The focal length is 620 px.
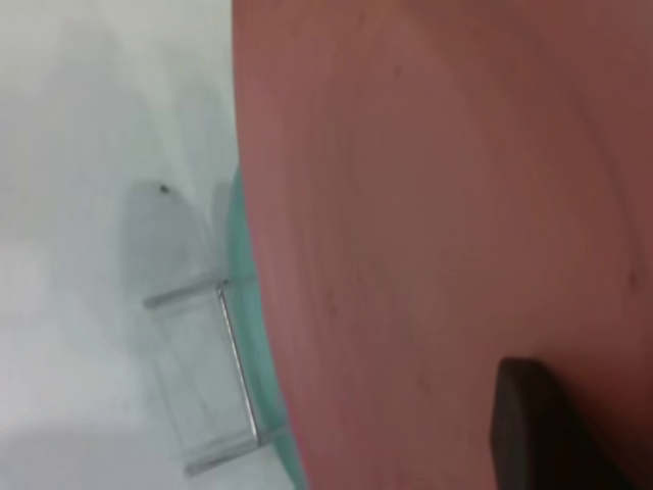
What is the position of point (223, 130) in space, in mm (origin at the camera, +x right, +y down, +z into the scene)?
(-57, -71, 365)

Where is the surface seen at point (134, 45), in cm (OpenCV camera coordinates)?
(-10.6, -11.6, 35.5)

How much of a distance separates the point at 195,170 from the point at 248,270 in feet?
0.219

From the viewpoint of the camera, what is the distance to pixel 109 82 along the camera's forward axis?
34.3 cm

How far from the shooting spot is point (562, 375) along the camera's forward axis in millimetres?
134

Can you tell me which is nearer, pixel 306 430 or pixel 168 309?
pixel 306 430

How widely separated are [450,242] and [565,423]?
73 millimetres

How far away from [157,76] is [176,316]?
5.47 inches

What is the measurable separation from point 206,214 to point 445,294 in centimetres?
20.1

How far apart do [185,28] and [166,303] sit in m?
0.167

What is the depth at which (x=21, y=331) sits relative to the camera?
11.50 inches

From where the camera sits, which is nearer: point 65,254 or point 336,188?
point 336,188

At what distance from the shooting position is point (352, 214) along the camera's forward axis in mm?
210

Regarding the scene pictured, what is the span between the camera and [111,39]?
13.78 inches

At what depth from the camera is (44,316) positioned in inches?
11.73

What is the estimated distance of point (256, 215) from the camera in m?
0.259

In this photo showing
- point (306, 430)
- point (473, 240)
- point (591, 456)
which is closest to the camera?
point (591, 456)

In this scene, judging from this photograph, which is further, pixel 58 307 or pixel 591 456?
pixel 58 307

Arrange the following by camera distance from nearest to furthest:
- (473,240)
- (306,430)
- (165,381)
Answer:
(473,240)
(306,430)
(165,381)

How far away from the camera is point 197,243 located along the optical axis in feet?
1.113

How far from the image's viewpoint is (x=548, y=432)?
0.096 m

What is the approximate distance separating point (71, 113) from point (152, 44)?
6.6 centimetres

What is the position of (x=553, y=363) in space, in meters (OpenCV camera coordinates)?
(0.051, 0.025, 0.138)
